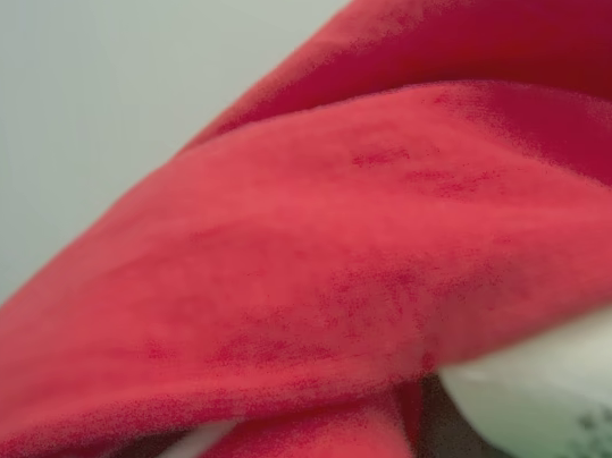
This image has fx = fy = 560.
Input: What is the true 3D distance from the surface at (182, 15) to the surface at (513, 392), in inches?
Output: 34 in.
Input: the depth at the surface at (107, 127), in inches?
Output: 35 in.
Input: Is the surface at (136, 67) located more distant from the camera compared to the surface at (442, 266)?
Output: Yes.
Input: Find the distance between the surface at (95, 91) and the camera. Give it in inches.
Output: 35 in.
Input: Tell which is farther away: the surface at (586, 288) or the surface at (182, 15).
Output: The surface at (182, 15).
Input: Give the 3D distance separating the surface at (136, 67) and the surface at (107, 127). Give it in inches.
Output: 4 in.
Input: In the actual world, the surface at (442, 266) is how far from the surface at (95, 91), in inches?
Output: 36 in.
